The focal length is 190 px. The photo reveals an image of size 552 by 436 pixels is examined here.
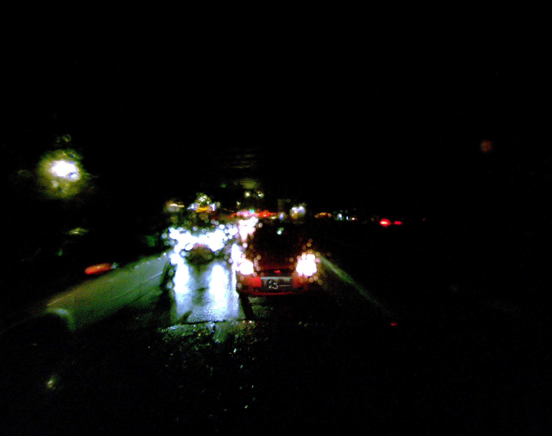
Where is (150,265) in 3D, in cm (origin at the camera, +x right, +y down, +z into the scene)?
(-244, 88, 373)

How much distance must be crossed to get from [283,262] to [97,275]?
2819 mm

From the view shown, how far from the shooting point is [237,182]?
60.4ft

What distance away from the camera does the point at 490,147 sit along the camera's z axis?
2738 mm

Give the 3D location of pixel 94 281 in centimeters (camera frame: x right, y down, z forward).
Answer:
(-227, 76, 240)

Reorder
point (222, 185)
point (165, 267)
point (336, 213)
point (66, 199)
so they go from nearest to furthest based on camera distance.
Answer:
point (165, 267) < point (66, 199) < point (222, 185) < point (336, 213)

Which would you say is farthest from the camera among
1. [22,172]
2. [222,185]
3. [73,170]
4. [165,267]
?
[222,185]

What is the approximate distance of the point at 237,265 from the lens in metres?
4.03

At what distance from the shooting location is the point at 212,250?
8.29 m

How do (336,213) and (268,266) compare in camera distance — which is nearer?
(268,266)

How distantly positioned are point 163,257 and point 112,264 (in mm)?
1388

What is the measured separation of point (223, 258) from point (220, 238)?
886 millimetres

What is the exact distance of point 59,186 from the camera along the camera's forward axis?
10.7 m

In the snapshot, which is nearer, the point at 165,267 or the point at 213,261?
the point at 165,267

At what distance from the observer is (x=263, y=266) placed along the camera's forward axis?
141 inches

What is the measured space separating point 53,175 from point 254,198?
64132mm

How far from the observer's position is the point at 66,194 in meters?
11.1

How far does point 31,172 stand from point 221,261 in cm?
1061

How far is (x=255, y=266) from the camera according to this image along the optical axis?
3648 millimetres

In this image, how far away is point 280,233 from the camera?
5.13 m

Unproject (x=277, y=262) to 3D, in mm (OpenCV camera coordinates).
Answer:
(8, 824, 3784)

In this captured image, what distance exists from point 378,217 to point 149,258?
50272 mm

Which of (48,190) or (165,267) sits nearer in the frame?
(165,267)
